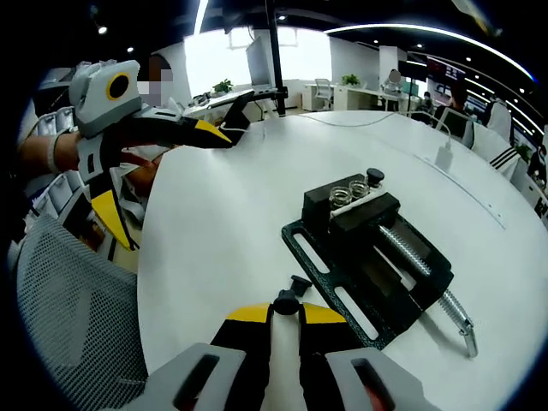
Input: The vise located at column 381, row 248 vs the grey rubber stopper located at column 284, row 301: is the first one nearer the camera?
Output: No
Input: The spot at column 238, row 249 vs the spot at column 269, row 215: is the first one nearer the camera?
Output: Yes
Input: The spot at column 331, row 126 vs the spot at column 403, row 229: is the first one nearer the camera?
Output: No
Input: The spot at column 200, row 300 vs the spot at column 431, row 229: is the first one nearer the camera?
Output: Yes
